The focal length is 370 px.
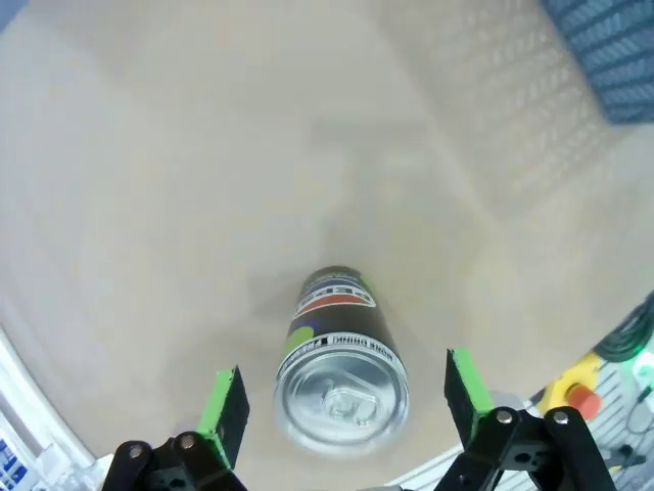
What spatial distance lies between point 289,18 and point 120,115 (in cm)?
14.7

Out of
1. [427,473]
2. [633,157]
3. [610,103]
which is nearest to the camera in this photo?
[610,103]

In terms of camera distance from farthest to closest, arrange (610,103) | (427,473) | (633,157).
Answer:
(427,473) → (633,157) → (610,103)

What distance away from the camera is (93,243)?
26.2cm

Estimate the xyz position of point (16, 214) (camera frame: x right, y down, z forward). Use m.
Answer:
(-0.289, -0.035, 0.257)

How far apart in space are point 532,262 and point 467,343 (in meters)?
0.083

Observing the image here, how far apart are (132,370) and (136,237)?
119mm

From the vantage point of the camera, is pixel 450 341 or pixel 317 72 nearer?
pixel 317 72

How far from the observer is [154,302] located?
10.64 inches

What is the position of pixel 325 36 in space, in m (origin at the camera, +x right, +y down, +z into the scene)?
(-0.002, -0.151, 0.231)

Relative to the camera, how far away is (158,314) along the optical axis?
0.893 feet

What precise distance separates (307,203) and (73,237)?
20.1 cm

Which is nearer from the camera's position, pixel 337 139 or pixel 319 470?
pixel 337 139

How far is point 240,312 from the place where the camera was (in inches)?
10.67

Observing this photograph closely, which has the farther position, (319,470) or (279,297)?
(319,470)

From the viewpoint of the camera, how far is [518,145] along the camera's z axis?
9.64 inches

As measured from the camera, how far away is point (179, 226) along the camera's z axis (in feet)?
0.849

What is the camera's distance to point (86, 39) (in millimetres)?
228

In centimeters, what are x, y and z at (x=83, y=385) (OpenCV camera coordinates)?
(-23.5, 12.8, 28.7)

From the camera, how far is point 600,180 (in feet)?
0.815

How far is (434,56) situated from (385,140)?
7.4cm

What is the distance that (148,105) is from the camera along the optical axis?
0.241 meters

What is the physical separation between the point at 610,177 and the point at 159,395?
434 mm
